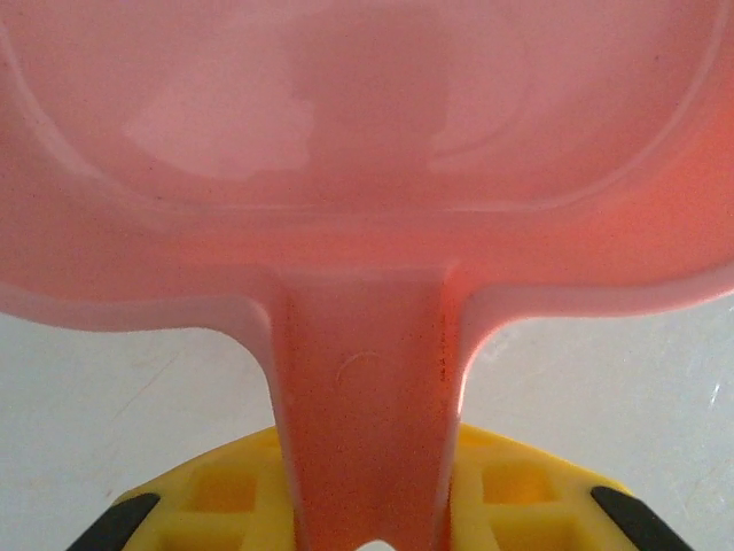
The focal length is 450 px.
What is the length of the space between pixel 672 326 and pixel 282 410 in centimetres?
13.3

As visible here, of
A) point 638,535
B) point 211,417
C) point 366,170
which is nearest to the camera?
point 638,535

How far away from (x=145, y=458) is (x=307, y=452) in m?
0.098

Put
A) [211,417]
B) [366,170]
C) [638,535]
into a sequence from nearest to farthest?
[638,535]
[366,170]
[211,417]

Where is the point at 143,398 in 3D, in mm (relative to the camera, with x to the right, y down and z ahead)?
(-66, 37, 133)

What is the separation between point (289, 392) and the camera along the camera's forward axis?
6.3 centimetres

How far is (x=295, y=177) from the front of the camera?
0.260ft

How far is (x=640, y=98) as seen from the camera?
0.077 metres

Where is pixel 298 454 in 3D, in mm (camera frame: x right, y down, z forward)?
(-10, 27, 67)

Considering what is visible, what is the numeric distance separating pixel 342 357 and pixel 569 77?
0.061 metres

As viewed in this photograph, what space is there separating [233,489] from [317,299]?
0.127ft

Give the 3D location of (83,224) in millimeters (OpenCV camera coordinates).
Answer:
(-45, -8, 70)

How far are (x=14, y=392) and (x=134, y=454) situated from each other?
3.8cm

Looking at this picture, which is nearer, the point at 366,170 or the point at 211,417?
the point at 366,170

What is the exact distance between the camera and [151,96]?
7.4 cm

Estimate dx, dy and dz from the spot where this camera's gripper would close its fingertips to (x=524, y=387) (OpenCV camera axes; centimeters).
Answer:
(4.8, 0.1, 4.9)

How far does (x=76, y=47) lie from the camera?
0.234 ft

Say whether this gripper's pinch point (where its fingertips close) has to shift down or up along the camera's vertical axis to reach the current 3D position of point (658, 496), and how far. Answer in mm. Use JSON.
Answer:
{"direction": "down", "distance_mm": 44}

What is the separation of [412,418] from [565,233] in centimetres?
3.7

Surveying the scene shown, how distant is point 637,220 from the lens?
69 millimetres

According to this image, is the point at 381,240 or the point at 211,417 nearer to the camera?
the point at 381,240

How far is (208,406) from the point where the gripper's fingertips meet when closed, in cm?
6.5

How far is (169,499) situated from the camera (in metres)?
0.065

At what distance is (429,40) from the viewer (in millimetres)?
74

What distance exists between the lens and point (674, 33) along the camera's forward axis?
73 mm

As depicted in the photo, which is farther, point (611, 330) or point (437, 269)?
point (611, 330)

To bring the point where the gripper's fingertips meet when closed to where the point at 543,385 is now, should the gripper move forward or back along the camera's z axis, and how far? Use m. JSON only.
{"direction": "forward", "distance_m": 0.049}
